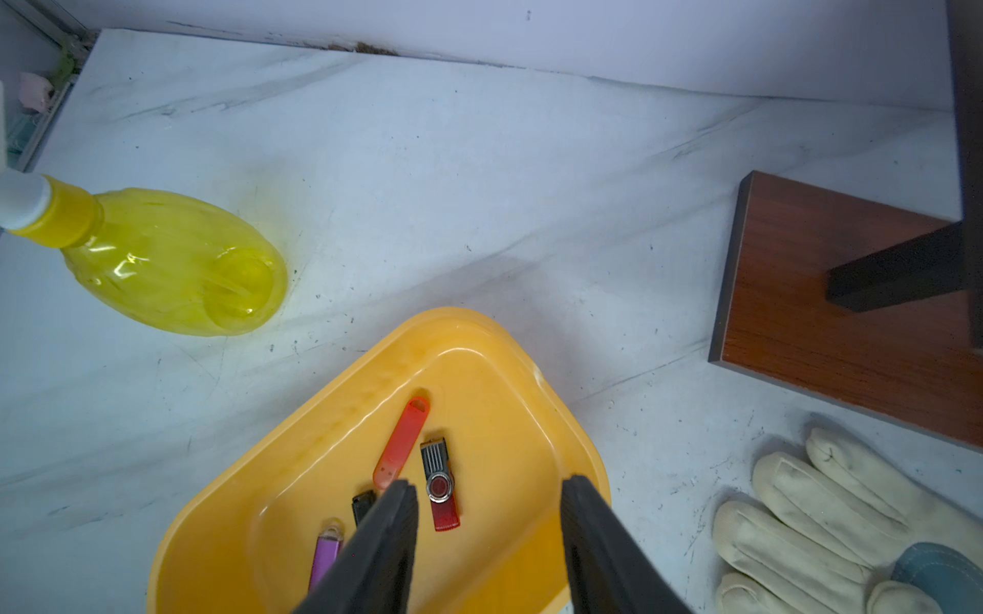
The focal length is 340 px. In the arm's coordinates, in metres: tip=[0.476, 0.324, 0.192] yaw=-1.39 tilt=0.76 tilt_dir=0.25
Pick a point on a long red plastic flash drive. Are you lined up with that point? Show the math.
Long red plastic flash drive: pixel (407, 429)
Spot straight below the gripper: (502, 445)
Offset right in the image ≈ -0.068 m
Offset up in the image ≈ 0.010 m
Image right, in the arm's axes = (cos(yaw), sin(yaw)) = (cos(-1.39), sin(-1.39)) = (0.180, -0.984)
Image up, in the arm's axes = (-sin(yaw), cos(yaw)) = (0.984, 0.180)
Move = offset right × image right + offset up × image up = -0.068 × (0.180, -0.984) + 0.010 × (0.984, 0.180) = (-0.002, 0.069) m
New position = tip + move = (0.476, 0.324) + (-0.002, 0.069) = (0.474, 0.393) m
Distance to move = √((-0.002)² + 0.069²) = 0.069 m
Lined up (within 0.02 m)? 0.069 ≥ 0.02, so no
